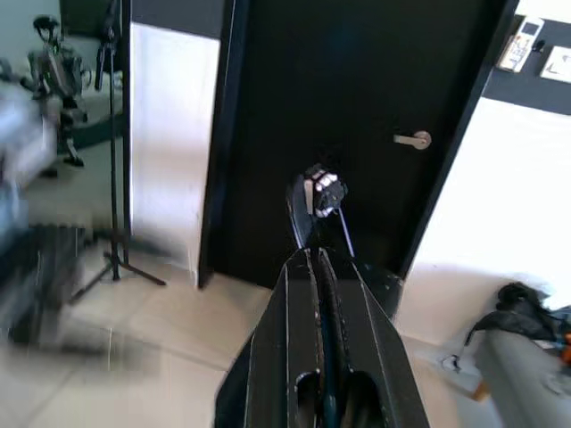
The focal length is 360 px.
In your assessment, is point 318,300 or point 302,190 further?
point 302,190

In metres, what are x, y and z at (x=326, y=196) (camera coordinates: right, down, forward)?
(0.122, -0.032, 1.078)

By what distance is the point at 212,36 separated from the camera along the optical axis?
115.0 cm

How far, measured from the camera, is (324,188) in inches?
42.87

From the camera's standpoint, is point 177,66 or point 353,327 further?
point 177,66

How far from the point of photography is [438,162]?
116.9 centimetres

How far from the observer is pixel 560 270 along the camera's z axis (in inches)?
45.28

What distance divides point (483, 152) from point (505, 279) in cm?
44.3

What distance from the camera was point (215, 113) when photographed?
1.229m

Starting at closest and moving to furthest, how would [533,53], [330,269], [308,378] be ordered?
[308,378]
[330,269]
[533,53]

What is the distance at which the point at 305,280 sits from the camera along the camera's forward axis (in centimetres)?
8.1

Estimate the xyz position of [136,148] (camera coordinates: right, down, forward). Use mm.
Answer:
(-552, -218, 1337)

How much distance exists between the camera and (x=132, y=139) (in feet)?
4.359

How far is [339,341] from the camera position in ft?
0.231

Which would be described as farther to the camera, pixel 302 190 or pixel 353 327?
pixel 302 190

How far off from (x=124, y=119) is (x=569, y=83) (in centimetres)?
139.8

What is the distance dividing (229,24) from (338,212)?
0.705 metres

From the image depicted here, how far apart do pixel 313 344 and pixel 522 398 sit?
3.820ft

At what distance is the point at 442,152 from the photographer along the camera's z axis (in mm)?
1148

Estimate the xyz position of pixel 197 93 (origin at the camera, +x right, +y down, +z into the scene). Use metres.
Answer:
(-0.298, -0.387, 1.222)

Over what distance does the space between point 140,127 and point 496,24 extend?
1172 mm

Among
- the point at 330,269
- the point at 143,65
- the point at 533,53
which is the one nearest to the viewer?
the point at 330,269

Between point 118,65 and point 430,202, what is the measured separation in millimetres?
1155
